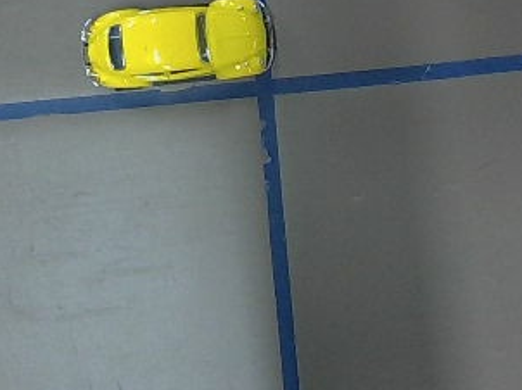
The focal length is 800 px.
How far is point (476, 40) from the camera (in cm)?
49.8
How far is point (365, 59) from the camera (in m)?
0.497
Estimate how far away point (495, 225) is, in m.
0.503
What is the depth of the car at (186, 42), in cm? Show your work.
Real size ≈ 11.3 cm
Edge pixels: (83, 52), (274, 34)
Apparent size = √((274 − 83)² + (52 − 34)²) = 192 px
Depth = focal length × real size / apparent size = 800 × 11.3 / 192 = 47.1 cm
